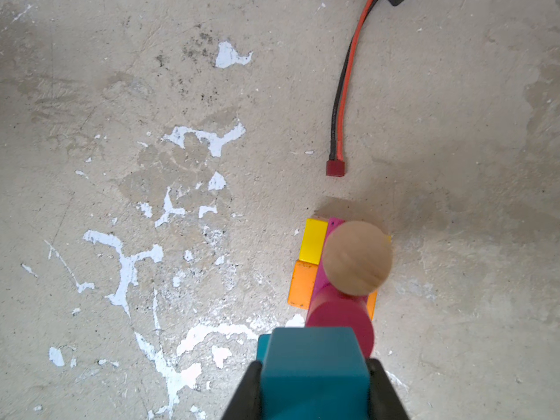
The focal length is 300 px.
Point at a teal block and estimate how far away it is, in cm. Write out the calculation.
Location: (314, 376)
Edge pixels: (261, 401), (368, 401)
Size in the image = 368 - 261 = 107 px
True size ~ 2.7 cm
Depth = focal length * true size / size in the image = 300 * 2.7 / 107 = 7.6 cm
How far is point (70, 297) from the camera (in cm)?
25.0
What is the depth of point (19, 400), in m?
0.250
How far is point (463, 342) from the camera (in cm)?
21.9
